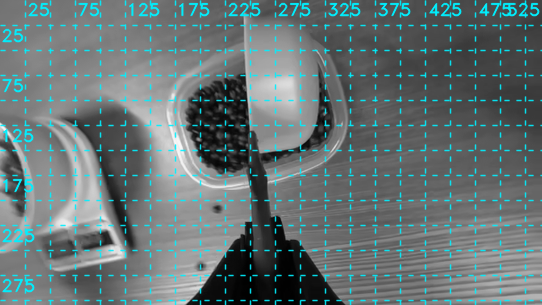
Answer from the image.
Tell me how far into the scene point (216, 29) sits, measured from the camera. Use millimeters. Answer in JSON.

{"result_mm": 315}

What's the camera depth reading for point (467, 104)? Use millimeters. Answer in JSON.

{"result_mm": 256}

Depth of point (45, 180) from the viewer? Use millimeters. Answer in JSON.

{"result_mm": 303}

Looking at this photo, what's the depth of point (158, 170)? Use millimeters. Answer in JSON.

{"result_mm": 361}

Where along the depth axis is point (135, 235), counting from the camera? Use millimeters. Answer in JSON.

{"result_mm": 385}

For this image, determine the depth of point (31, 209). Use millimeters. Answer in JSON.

{"result_mm": 291}

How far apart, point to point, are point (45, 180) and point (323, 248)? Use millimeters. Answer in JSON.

{"result_mm": 321}

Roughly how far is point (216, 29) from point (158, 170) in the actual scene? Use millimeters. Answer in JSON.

{"result_mm": 192}

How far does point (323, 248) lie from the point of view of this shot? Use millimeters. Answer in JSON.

{"result_mm": 312}

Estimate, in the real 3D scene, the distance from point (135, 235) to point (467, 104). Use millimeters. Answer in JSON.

{"result_mm": 428}

